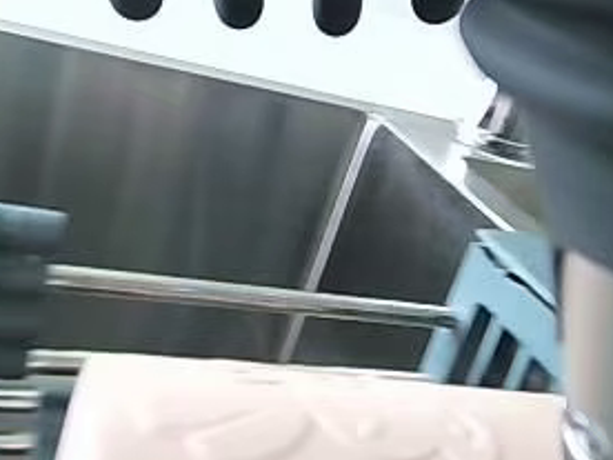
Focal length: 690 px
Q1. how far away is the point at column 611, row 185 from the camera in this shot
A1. 6.5 cm

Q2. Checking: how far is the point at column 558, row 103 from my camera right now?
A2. 6.2 cm

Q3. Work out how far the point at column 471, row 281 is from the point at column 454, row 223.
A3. 7.2 cm

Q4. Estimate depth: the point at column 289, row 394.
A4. 15.2 cm

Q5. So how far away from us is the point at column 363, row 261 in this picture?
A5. 43.2 cm

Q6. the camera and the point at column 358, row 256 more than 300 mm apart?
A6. yes

